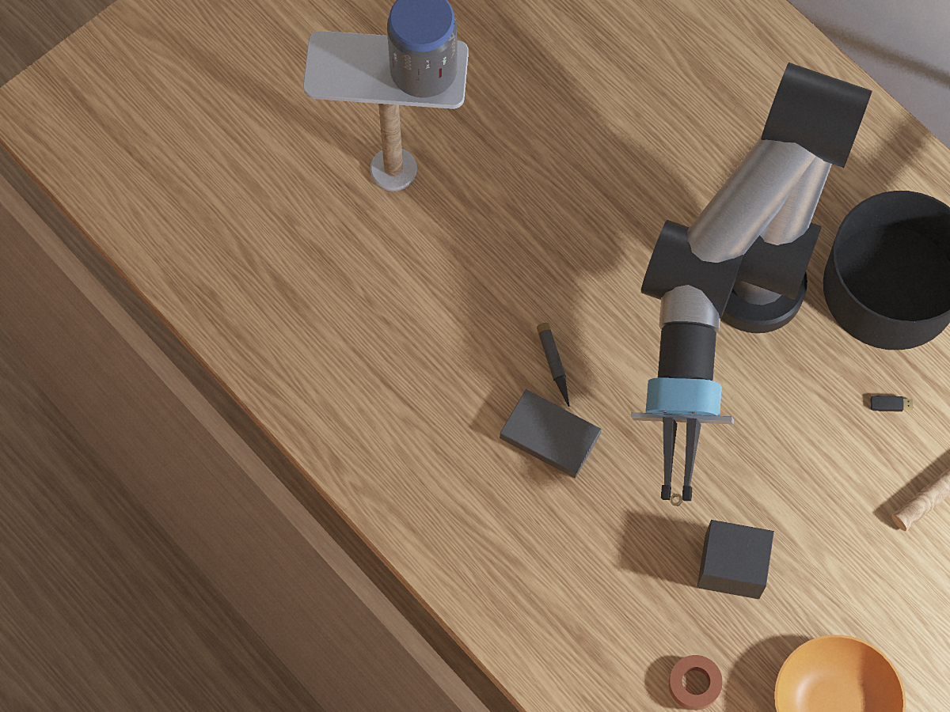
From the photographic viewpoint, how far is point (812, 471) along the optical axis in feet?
8.170

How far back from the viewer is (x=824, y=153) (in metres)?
2.322

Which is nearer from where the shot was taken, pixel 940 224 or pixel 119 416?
pixel 940 224

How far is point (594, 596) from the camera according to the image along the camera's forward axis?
2.436 metres

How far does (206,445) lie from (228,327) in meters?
0.361

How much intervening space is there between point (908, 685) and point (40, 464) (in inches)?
61.65

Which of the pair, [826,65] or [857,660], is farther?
[826,65]

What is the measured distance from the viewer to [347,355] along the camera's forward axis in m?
2.539

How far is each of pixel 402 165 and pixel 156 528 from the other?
100.3 centimetres

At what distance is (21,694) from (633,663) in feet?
4.081

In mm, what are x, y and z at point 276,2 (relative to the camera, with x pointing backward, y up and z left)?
(-2707, 452, 254)

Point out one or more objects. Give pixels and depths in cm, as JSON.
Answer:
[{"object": "plug", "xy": [891, 403], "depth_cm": 250.9}]

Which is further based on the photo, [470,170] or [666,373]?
[470,170]

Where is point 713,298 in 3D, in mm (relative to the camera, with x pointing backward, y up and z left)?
(-2405, 65, -271)

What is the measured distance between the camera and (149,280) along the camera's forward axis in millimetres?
2572

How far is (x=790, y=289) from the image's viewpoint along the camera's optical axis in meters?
2.428

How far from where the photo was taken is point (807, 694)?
2393 millimetres

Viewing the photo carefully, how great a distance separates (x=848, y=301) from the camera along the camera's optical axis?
2.483m
